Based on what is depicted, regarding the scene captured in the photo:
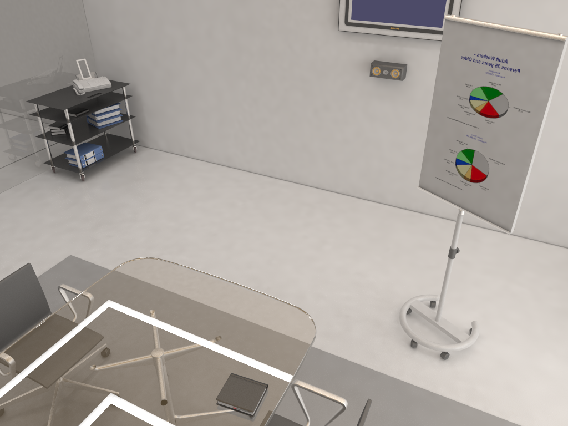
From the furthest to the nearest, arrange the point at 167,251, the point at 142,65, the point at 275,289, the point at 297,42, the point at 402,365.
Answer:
the point at 142,65 > the point at 297,42 > the point at 167,251 > the point at 275,289 > the point at 402,365

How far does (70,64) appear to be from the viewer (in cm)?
566

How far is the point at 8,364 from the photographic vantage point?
7.77 ft

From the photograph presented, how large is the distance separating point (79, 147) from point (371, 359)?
4107mm

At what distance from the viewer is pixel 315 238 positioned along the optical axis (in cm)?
453

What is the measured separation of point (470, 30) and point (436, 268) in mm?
2151

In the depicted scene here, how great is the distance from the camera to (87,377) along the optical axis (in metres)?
2.30

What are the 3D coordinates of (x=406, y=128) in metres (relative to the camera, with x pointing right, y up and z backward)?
(1.14, 0.78, -4.56)

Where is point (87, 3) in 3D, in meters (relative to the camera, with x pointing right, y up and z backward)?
(-2.24, 2.39, -5.61)

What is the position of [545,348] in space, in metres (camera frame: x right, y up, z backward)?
(1.80, -0.93, -3.39)

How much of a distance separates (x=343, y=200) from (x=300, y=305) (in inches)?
65.6

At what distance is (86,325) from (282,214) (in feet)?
8.48

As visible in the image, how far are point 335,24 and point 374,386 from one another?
10.1 feet

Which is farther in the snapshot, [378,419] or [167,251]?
[167,251]

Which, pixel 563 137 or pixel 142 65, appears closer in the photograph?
pixel 563 137

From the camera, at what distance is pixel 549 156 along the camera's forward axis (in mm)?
4094

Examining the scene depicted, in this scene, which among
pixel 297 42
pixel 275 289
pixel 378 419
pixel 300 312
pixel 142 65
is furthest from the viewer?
pixel 142 65

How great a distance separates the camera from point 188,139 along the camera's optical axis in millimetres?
5887

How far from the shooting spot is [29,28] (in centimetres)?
512

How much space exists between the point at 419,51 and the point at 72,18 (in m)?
3.88

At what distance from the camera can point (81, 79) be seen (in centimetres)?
560

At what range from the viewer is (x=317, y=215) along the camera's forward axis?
4868mm
